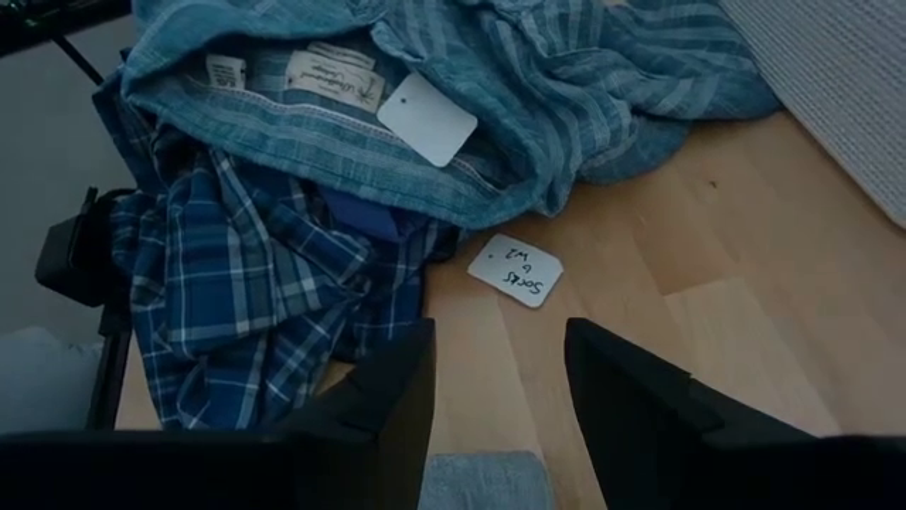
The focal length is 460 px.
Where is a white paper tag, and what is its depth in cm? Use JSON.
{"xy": [517, 269], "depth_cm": 33.1}
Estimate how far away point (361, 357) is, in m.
0.30
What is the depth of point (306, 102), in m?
0.28
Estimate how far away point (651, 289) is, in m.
0.30
